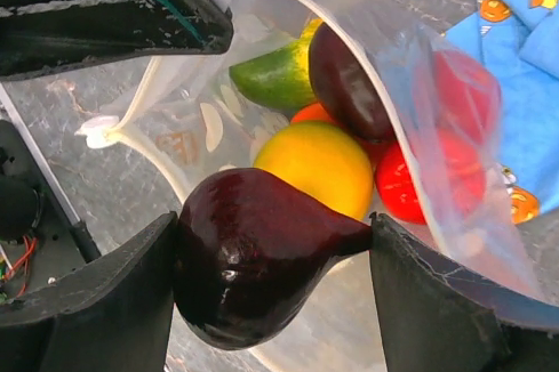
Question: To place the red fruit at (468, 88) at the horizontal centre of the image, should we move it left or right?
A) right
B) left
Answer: B

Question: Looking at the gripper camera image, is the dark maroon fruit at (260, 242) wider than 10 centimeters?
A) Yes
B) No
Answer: B

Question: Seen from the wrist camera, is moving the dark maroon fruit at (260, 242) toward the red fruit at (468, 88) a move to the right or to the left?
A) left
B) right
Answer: B

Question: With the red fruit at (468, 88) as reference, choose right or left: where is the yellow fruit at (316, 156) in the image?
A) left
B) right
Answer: A

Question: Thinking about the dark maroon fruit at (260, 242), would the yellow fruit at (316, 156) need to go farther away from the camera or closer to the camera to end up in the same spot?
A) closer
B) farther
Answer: A

